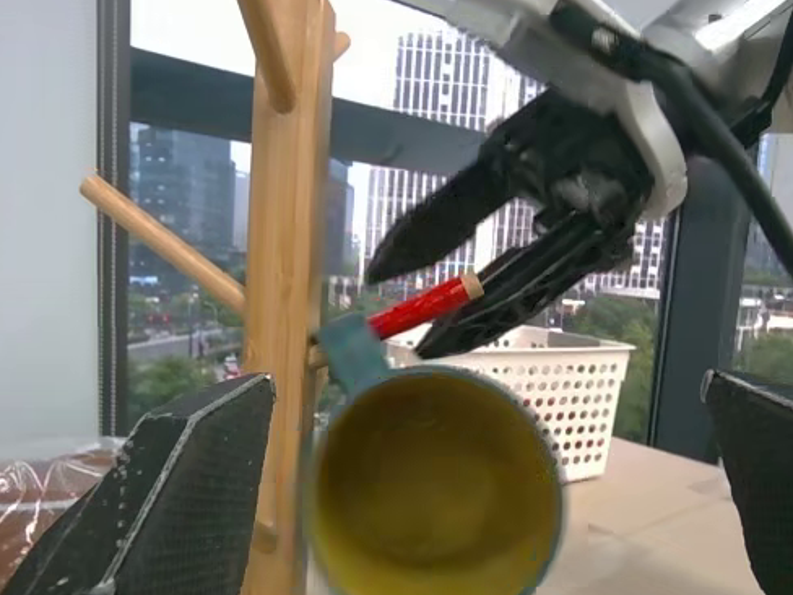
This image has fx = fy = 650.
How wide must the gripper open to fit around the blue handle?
1.9 cm
